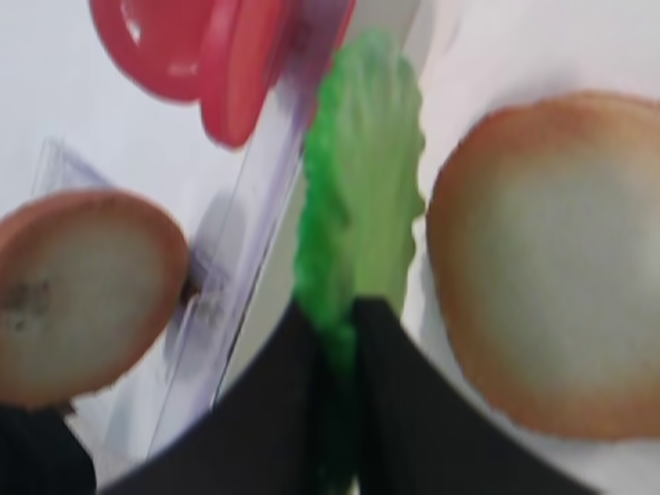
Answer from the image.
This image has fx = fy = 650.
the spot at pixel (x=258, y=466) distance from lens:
7 cm.
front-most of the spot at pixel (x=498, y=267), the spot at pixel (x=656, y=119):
The spot at pixel (x=656, y=119).
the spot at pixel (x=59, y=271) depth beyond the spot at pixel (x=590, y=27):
6 cm.
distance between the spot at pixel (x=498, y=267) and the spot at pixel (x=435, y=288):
4 cm.
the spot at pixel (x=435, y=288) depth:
22 cm.
